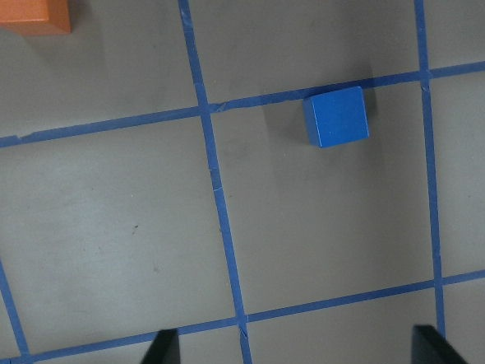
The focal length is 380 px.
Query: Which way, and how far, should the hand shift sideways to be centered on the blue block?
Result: Around 0.054 m right.
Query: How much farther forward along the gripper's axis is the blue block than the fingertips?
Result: Approx. 0.215 m.
